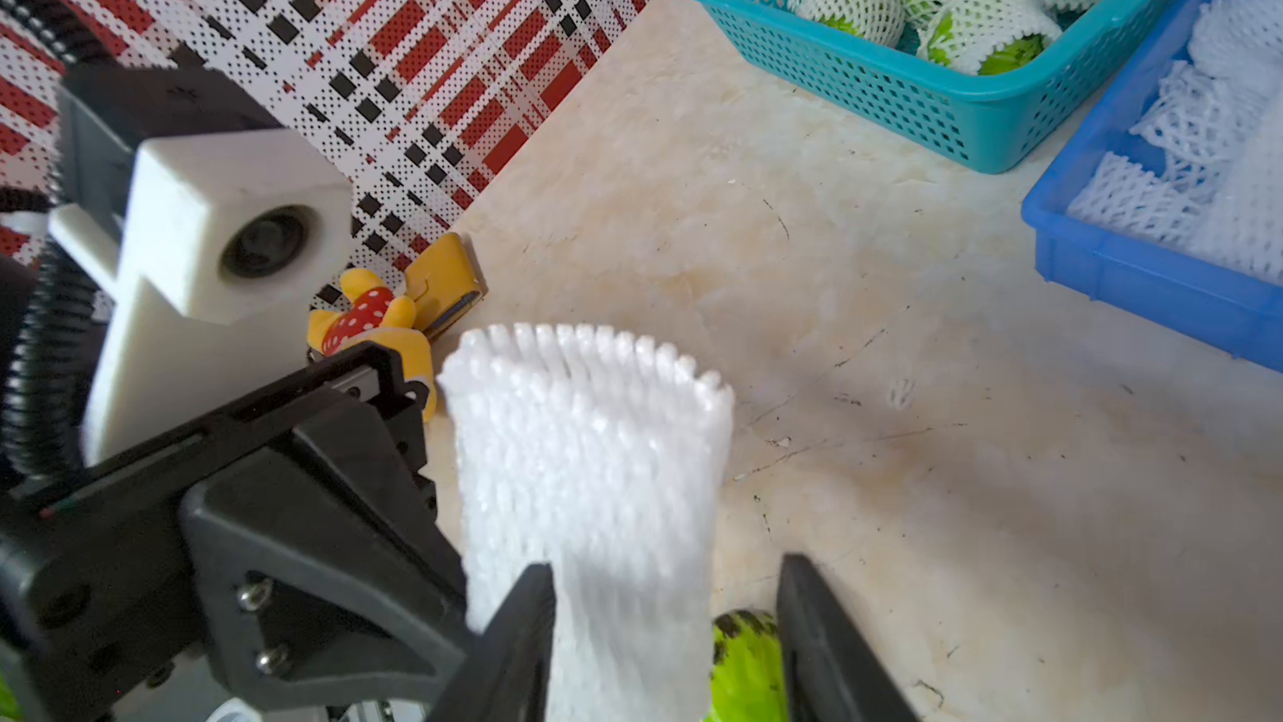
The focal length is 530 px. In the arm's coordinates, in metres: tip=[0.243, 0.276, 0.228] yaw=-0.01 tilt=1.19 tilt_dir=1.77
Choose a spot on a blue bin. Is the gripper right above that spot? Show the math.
Blue bin: at (1201, 294)
Where the gripper would land: (689, 614)
Offset right in the image ≈ 0.174 m
Offset up in the image ≈ 0.124 m
Image right, in the arm's axes = (cos(yaw), sin(yaw)) = (cos(-0.01), sin(-0.01)) = (1.000, -0.010)
Image up, in the arm's axes = (-sin(yaw), cos(yaw)) = (0.010, 1.000)
Move = offset right * image right + offset up * image up = 0.174 * (1.000, -0.010) + 0.124 * (0.010, 1.000) = (0.175, 0.122) m
Target = tip + move = (0.243, 0.276) + (0.175, 0.122) = (0.418, 0.398) m
Length of the move = sqrt(0.175^2 + 0.122^2) = 0.213 m
Lined up (within 0.02 m)? 0.213 >= 0.02, so no
